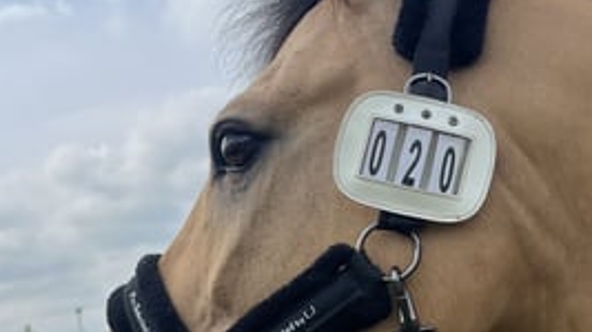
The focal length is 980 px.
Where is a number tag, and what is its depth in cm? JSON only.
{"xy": [415, 156], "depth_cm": 74.9}
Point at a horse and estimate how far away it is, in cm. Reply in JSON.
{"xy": [491, 275], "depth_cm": 76.1}
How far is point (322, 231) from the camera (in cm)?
78.2
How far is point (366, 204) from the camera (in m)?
0.765
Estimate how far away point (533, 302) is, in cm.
78.2
